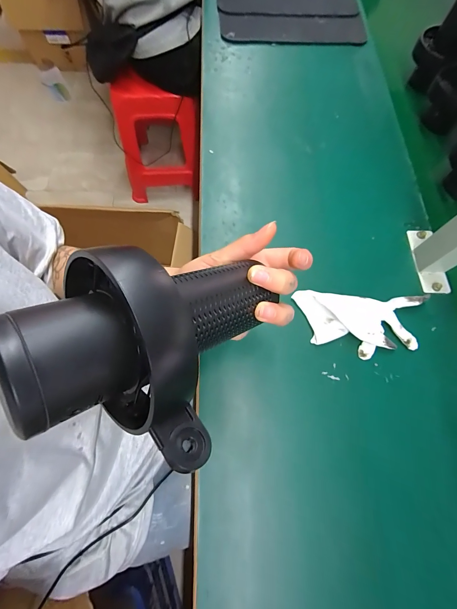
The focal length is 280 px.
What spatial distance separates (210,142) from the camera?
46.5 centimetres

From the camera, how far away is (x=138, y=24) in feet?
2.530

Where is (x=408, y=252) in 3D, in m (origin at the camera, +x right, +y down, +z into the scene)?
(0.260, -0.075, 0.405)

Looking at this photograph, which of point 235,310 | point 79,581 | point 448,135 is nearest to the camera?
point 235,310

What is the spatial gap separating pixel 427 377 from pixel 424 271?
0.477ft

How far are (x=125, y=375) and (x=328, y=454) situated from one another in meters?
0.276

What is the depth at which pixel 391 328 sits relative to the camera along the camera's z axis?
358mm

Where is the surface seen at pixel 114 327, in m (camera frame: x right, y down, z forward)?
(-0.055, 0.011, 0.135)

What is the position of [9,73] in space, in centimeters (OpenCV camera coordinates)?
(-117.1, -123.6, 150.2)

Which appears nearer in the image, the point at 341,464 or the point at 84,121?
the point at 341,464

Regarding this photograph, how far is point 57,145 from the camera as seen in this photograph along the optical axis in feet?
4.654

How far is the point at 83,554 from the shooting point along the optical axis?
332mm

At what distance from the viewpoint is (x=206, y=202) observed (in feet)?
1.419

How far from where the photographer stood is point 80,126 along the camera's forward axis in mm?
1455

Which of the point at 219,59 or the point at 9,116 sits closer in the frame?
the point at 219,59

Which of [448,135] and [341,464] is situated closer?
[341,464]

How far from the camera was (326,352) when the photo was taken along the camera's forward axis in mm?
353

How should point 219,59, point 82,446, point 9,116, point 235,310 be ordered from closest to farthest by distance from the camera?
point 235,310
point 82,446
point 219,59
point 9,116

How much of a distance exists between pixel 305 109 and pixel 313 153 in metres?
0.100

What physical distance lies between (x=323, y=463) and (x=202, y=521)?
14.3 cm

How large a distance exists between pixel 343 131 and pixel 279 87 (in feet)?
0.506

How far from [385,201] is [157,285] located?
1.417 feet

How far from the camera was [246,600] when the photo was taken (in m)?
0.272
